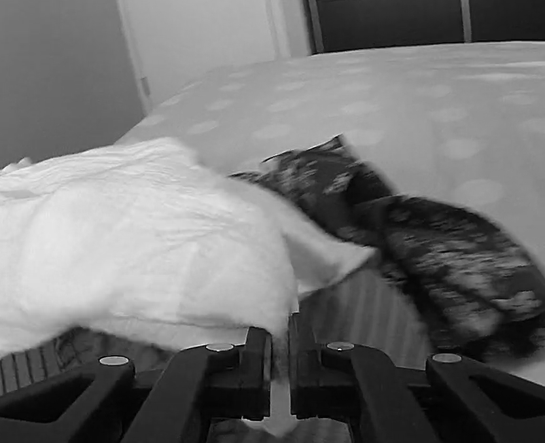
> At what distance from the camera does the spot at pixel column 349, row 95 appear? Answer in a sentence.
Seen from the camera, the spot at pixel column 349, row 95 lies at a depth of 1.0 meters.
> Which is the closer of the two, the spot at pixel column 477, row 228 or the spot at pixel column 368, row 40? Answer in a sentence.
Comparing the spot at pixel column 477, row 228 and the spot at pixel column 368, row 40, the smaller distance from the camera belongs to the spot at pixel column 477, row 228.
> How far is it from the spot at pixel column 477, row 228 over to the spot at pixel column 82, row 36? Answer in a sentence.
The spot at pixel column 82, row 36 lies at a distance from the spot at pixel column 477, row 228 of about 2.2 meters.
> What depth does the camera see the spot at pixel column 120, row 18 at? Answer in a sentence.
From the viewpoint of this photo, the spot at pixel column 120, row 18 is 2.4 meters away.
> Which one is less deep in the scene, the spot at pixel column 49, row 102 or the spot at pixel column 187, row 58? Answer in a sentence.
Checking the spot at pixel column 49, row 102 against the spot at pixel column 187, row 58, the one with less depth is the spot at pixel column 49, row 102.
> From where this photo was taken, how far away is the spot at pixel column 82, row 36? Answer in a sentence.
The range from the camera to the spot at pixel column 82, row 36 is 2.1 meters.
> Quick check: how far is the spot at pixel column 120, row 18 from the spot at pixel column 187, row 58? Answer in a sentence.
A string stretched from the spot at pixel column 120, row 18 to the spot at pixel column 187, row 58 would measure 0.4 meters.
